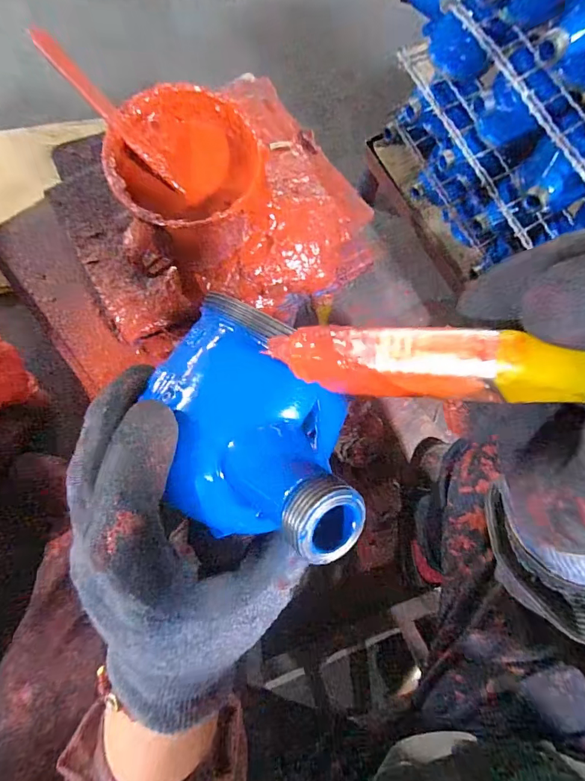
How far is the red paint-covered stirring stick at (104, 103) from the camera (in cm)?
35.7
